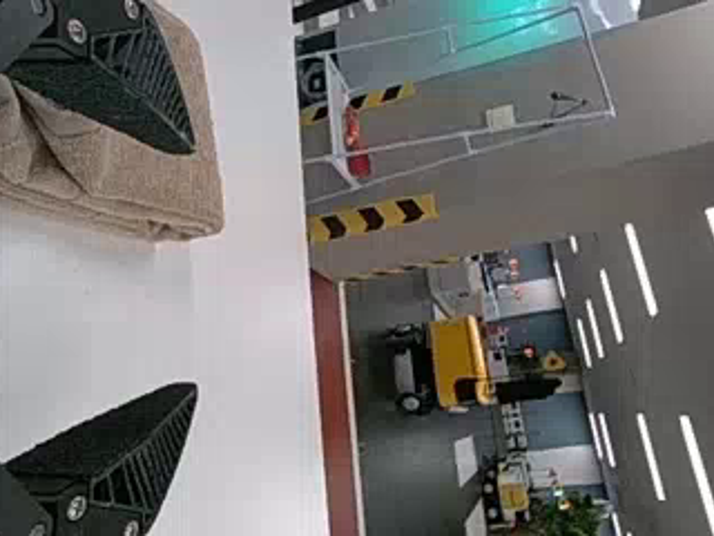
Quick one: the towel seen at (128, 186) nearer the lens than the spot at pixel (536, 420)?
yep
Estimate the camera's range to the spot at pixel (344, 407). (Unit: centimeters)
Close to 295.2 cm.
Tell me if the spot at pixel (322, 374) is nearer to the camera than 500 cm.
yep
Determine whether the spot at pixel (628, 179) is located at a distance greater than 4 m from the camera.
nope
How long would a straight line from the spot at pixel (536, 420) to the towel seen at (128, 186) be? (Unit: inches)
Roughly 567.8 in in a straight line.
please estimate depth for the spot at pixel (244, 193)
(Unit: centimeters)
Somewhere near 53.5 cm.
